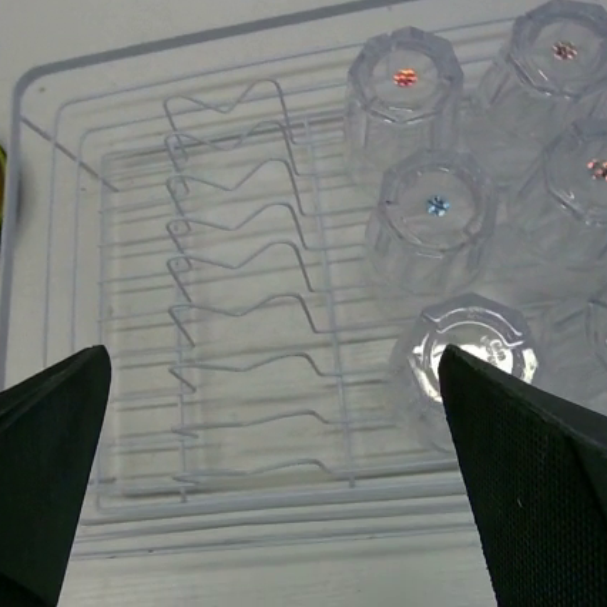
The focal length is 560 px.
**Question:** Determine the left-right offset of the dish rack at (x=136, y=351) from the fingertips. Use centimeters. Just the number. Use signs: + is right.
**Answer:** -10.4

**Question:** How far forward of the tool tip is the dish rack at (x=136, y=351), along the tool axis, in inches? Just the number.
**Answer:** 5.6

